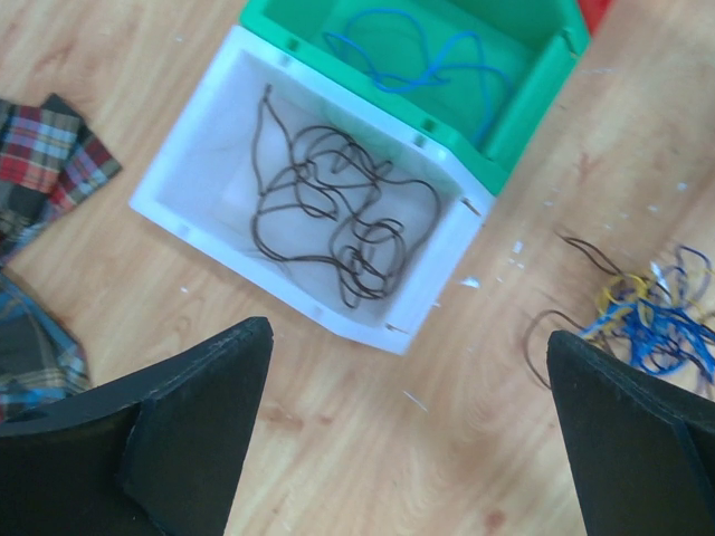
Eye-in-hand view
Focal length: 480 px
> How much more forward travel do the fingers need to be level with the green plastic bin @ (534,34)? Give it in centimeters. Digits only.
25.1
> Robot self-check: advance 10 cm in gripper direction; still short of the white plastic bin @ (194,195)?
Yes.
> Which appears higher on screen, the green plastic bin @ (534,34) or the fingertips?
The green plastic bin @ (534,34).
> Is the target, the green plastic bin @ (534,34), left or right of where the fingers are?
right
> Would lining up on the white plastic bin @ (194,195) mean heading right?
No.
